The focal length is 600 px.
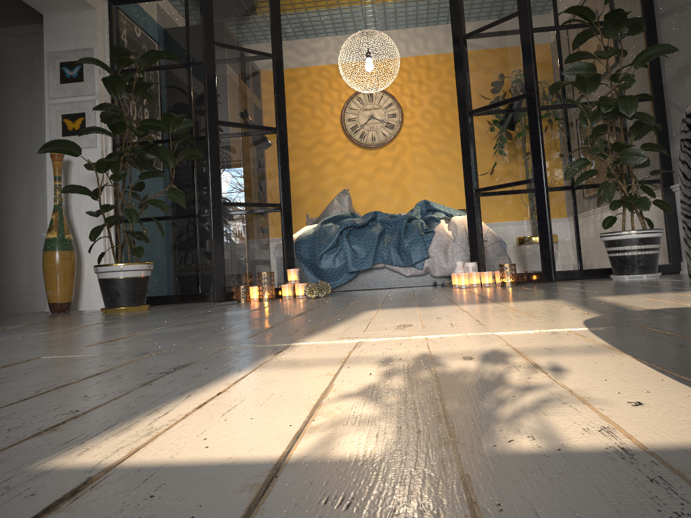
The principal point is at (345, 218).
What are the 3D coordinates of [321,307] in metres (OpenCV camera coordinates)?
(-0.11, 0.42, 2.77)

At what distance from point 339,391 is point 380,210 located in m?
6.14

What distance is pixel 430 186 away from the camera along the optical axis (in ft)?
22.6

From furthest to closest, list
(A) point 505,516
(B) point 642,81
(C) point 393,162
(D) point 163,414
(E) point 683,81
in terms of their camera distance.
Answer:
(C) point 393,162 > (B) point 642,81 > (E) point 683,81 > (D) point 163,414 > (A) point 505,516

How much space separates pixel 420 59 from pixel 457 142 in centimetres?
109

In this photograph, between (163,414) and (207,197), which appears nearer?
(163,414)

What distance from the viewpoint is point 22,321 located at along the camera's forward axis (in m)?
3.28

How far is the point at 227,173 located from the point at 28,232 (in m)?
1.93

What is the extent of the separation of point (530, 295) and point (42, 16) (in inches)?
171

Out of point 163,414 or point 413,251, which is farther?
point 413,251

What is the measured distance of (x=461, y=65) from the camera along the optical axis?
4263 mm

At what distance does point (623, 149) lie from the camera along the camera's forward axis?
11.6ft

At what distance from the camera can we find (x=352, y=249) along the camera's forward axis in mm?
4641

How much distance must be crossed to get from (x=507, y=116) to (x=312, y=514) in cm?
383

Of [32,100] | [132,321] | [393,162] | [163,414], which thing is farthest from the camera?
[393,162]

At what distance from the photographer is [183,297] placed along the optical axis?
4.36 metres

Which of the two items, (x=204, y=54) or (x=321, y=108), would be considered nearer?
(x=204, y=54)

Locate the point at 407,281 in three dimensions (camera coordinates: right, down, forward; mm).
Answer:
(492, 500, 4706)

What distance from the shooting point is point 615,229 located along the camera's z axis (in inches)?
161

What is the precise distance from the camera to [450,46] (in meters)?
7.01

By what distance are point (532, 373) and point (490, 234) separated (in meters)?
3.30

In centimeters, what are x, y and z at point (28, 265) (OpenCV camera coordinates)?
(-252, 38, 474)

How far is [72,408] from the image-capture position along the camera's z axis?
32.6 inches
